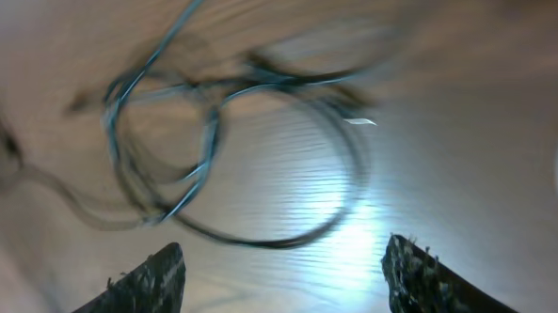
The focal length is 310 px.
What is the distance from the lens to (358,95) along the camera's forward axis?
210mm

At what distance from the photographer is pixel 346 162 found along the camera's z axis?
22.8 centimetres

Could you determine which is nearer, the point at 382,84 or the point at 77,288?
the point at 382,84

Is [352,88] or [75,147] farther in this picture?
[75,147]

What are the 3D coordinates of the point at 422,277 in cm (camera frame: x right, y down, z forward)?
(3.4, 2.8, 7.1)

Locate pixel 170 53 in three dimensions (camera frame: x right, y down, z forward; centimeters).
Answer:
(-9.3, -8.9, 26.1)

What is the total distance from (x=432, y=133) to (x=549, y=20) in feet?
0.261

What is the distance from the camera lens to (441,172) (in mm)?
203

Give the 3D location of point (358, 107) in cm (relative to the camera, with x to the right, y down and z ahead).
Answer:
(5.5, -3.4, 21.2)

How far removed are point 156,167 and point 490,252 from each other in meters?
0.294

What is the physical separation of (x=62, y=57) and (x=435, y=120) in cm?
35.9

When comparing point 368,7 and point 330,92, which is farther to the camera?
point 330,92

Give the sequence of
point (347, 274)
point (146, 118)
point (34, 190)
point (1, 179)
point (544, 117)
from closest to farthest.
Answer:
1. point (544, 117)
2. point (347, 274)
3. point (146, 118)
4. point (34, 190)
5. point (1, 179)

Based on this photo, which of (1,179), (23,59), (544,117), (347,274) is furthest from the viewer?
(1,179)

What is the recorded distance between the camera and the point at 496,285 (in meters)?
0.210

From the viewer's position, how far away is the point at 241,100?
9.75 inches

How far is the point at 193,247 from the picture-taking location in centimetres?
32.7

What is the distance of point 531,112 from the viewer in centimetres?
17.4

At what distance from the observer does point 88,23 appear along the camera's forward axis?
0.288m

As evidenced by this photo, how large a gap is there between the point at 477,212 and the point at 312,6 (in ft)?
0.577

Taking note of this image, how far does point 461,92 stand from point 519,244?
107mm

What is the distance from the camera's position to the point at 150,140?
0.993 ft

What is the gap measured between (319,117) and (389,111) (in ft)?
0.160
